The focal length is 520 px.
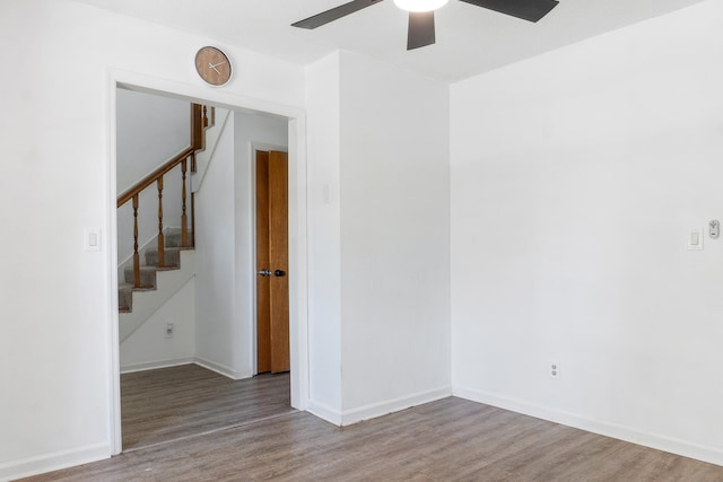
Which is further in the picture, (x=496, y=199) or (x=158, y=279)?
(x=158, y=279)

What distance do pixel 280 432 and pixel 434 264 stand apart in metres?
1.61

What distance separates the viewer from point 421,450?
2.88 m

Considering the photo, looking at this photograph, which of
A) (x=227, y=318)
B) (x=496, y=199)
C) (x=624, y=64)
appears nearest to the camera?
(x=624, y=64)

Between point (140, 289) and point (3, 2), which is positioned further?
point (140, 289)

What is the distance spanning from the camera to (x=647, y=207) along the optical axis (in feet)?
9.59

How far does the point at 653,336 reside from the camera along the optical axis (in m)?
2.89

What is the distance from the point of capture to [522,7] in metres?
2.17

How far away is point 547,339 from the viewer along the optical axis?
3.38 metres

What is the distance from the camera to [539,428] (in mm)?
3209

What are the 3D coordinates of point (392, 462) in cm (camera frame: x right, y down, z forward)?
(16, 117, 274)

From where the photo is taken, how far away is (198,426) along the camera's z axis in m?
3.30

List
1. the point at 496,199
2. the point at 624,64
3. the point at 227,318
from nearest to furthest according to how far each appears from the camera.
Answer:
the point at 624,64 → the point at 496,199 → the point at 227,318

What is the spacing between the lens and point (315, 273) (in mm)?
3537

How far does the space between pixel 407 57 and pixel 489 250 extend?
147 cm

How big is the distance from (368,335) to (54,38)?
2466 millimetres

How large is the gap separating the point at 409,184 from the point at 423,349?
3.96 ft

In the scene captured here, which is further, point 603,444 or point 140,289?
point 140,289

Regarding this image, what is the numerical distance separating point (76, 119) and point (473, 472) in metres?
2.74

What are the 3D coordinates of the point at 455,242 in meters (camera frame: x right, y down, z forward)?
(0.73, 0.01, 3.98)

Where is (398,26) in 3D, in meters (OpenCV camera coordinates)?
(0.21, -1.25, 3.01)

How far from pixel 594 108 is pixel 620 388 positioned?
1684 mm

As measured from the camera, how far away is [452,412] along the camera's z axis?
3551 millimetres
